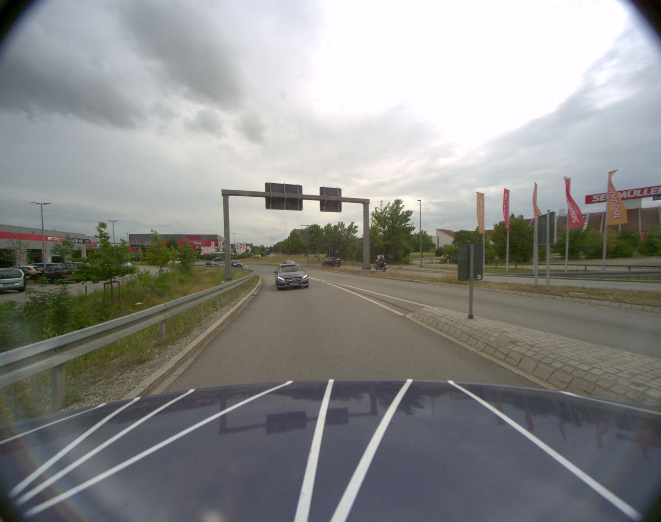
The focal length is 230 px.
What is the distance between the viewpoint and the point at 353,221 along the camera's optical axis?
5258 cm

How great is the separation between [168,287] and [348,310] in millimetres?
22245

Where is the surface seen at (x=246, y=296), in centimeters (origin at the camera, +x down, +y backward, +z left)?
(164, -1172, 432)

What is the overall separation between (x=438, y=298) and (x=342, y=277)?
10757 millimetres

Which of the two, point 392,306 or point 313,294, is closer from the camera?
point 392,306

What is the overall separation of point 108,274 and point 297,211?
13919 millimetres

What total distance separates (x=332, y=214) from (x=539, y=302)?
1611cm

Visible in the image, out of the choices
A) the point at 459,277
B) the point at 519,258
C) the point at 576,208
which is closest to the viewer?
the point at 459,277

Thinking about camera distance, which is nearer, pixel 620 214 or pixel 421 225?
pixel 620 214

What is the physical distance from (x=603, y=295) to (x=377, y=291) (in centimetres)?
768

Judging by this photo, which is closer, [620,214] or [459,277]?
[459,277]

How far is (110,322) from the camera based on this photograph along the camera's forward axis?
46.6 ft

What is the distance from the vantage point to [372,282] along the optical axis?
48.7 feet

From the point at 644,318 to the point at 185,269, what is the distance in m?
41.2

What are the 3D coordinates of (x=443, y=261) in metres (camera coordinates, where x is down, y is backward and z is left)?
(-0.35, -41.24, -19.82)

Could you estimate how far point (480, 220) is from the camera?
76.0ft

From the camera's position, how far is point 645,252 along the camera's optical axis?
65.5 meters

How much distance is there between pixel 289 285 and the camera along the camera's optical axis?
1264 cm

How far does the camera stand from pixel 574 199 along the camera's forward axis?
18239 millimetres

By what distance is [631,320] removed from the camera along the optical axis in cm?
538

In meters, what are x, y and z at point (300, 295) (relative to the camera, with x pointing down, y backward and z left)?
(1.56, -11.28, 1.54)

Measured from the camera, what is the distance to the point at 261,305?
938 cm

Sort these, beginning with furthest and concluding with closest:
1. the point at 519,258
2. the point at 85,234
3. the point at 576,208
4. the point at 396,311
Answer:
1. the point at 85,234
2. the point at 519,258
3. the point at 576,208
4. the point at 396,311
